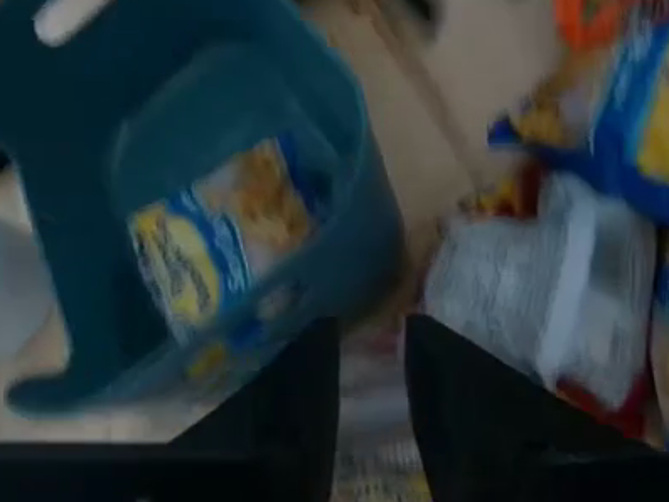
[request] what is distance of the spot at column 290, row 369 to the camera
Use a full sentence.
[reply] Measured from the camera, the spot at column 290, row 369 is 7.9 centimetres away.
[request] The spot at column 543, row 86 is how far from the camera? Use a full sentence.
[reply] Judging by eye, the spot at column 543, row 86 is 25.2 centimetres from the camera.
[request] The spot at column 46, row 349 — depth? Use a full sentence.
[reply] The depth of the spot at column 46, row 349 is 37.8 centimetres.
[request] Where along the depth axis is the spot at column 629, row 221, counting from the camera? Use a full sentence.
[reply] The distance between the lens and the spot at column 629, row 221 is 21.8 centimetres.
